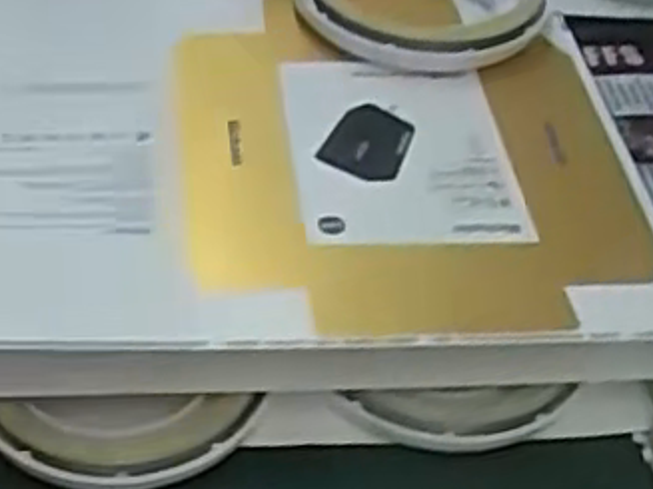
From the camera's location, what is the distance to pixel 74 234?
473 millimetres

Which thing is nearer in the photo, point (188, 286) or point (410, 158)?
point (188, 286)

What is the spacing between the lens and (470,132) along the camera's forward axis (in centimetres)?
54.1

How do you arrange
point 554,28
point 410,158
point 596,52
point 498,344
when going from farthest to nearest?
1. point 596,52
2. point 554,28
3. point 410,158
4. point 498,344

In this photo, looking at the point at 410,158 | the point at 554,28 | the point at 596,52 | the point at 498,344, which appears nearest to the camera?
the point at 498,344

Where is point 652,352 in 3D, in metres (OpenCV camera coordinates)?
(0.129, 0.043, 0.472)

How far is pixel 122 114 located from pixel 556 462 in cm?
24.3

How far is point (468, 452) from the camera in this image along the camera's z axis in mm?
478

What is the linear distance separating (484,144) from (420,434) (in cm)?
13.9

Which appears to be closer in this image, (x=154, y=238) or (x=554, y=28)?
(x=154, y=238)

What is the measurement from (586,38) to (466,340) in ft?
1.13

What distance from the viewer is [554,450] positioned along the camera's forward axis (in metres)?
0.49

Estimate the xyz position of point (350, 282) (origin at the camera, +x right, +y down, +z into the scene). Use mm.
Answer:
(10, 17, 505)

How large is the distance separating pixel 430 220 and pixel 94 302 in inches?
5.84

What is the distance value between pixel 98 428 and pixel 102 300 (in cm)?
5.1

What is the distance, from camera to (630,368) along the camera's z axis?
47.7 centimetres

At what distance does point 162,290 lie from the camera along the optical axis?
465 mm

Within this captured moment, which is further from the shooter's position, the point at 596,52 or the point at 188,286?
the point at 596,52

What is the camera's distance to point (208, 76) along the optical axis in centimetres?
58.6

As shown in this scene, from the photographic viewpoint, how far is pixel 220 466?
46.3cm

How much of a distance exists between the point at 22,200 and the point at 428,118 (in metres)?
0.20

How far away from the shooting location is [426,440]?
1.564 feet

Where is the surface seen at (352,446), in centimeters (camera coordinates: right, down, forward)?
(1.0, 8.3, 47.9)
